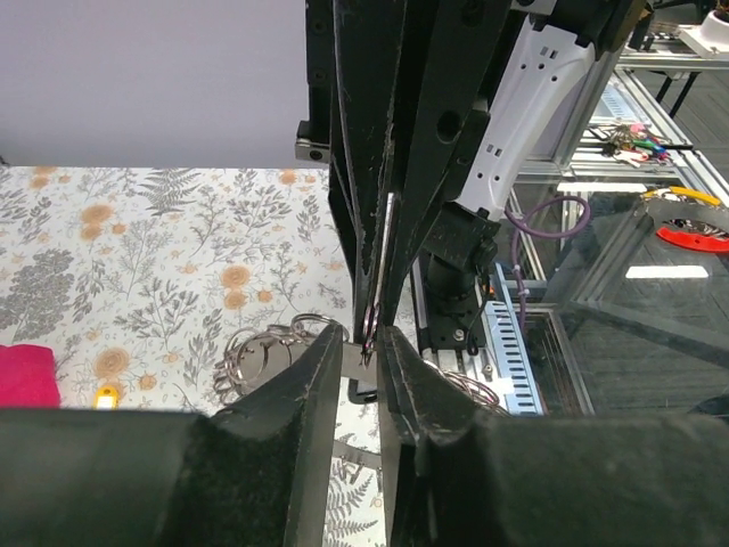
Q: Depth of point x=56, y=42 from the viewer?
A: about 25.5 inches
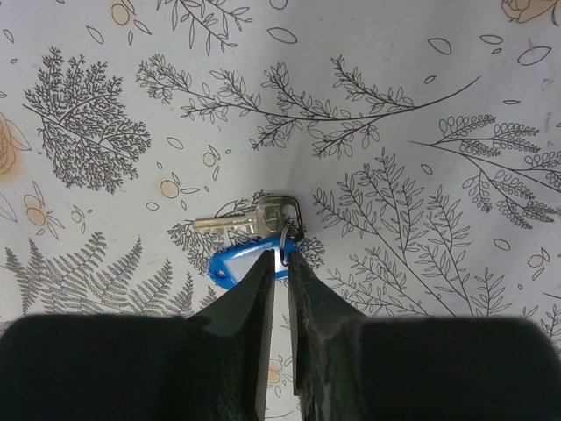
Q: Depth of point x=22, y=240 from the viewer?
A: about 7.4 inches
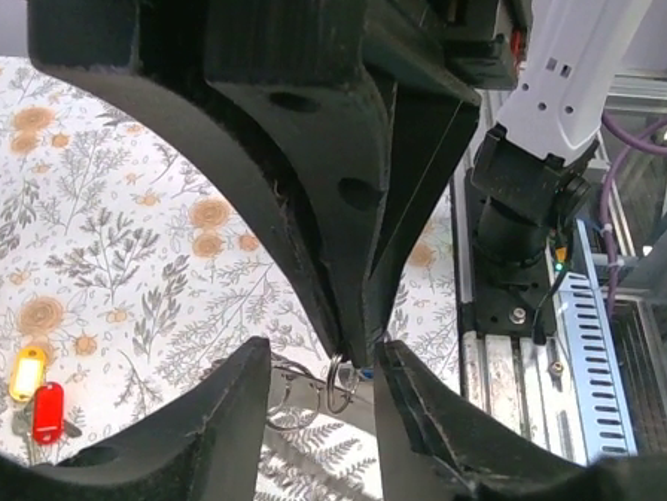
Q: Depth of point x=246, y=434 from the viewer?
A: about 4.1 inches
